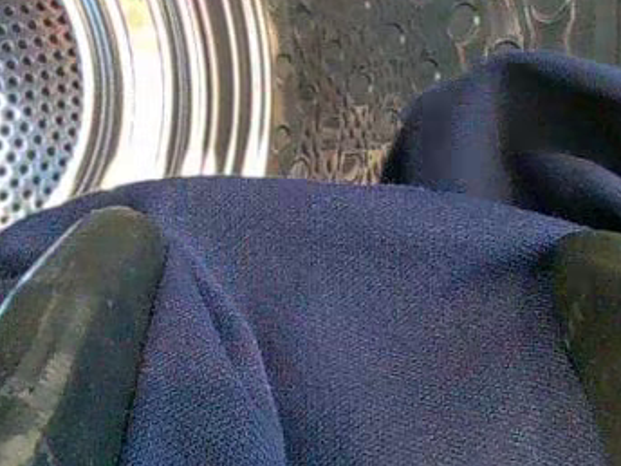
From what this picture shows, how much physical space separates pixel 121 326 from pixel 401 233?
45 mm

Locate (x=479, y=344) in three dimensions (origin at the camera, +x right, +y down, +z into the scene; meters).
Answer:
(0.023, 0.015, 0.100)

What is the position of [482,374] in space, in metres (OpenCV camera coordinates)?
(0.022, 0.018, 0.097)

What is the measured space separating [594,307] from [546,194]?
3.2 centimetres

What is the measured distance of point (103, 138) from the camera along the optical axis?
2.027 ft

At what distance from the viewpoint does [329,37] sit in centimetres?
53.0

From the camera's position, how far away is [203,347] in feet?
0.302

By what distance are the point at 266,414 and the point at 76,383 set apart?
0.028 metres

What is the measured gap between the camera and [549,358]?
0.317 feet

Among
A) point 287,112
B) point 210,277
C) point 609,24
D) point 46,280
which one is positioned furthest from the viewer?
point 287,112

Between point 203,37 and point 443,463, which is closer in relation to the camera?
point 443,463

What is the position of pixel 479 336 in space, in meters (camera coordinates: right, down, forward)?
(0.023, 0.014, 0.101)

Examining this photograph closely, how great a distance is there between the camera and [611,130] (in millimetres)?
111

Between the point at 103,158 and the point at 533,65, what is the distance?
21.52 inches

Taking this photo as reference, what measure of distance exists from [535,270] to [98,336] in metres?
0.061

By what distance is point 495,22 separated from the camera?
1.333ft

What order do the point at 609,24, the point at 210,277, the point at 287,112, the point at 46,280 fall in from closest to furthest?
1. the point at 46,280
2. the point at 210,277
3. the point at 609,24
4. the point at 287,112

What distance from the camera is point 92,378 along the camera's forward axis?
0.235 feet

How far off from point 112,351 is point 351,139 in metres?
0.473

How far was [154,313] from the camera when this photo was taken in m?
0.095

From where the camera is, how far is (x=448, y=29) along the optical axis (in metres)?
0.432

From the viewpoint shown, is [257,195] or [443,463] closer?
[443,463]
